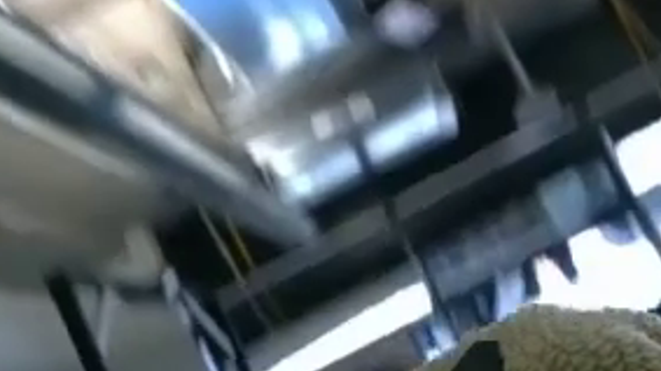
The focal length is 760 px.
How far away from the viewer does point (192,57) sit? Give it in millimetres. 3376 millimetres
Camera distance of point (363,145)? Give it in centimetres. 425.2 centimetres
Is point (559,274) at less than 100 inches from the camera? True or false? false
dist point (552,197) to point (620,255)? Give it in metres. 0.506 metres
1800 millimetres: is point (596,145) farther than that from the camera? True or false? true
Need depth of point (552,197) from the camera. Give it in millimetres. 4208 millimetres
